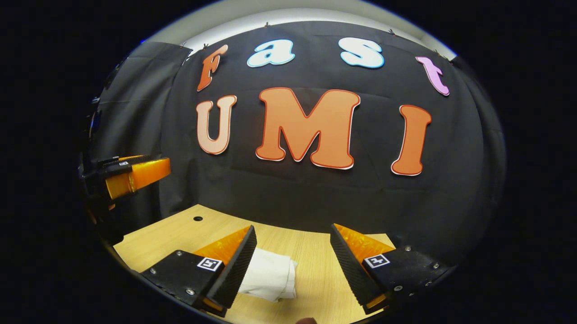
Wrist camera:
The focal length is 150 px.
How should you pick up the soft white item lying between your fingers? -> Pinch a raised fold and lift gently.
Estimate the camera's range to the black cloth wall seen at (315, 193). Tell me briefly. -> Maybe 52.4 cm.
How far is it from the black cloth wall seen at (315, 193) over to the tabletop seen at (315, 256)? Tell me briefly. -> That's roughly 27.7 cm.
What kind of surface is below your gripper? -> It is a light wooden table.
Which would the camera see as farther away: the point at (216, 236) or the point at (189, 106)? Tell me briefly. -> Looks like the point at (189, 106).
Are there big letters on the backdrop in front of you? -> Yes, there are.
